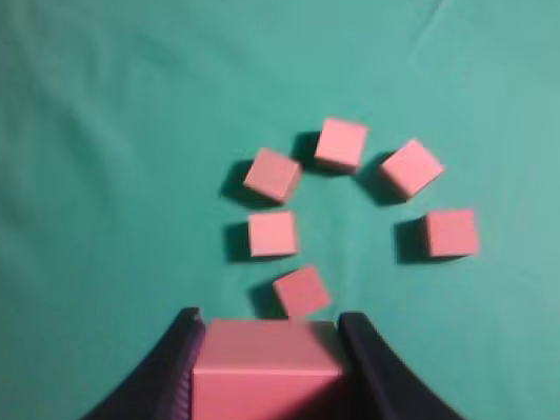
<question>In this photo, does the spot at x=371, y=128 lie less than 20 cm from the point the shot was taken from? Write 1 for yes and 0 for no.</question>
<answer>0</answer>
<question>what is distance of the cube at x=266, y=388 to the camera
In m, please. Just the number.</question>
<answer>0.095</answer>
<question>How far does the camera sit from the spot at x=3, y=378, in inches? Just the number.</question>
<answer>15.7</answer>
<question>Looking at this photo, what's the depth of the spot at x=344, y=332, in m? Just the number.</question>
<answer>0.106</answer>
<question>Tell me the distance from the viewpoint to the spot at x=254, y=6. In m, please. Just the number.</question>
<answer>0.428</answer>
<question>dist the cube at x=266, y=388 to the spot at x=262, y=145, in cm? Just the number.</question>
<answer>31.8</answer>
